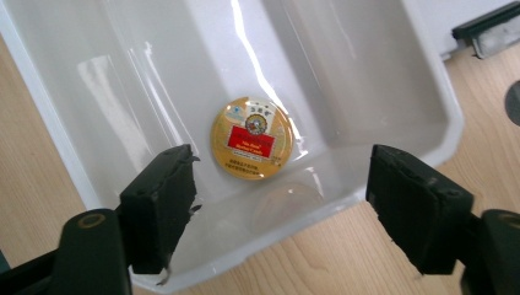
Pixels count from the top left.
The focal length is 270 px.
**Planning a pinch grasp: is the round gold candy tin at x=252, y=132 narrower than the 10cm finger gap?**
Yes

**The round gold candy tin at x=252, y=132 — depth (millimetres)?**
Approx. 220mm

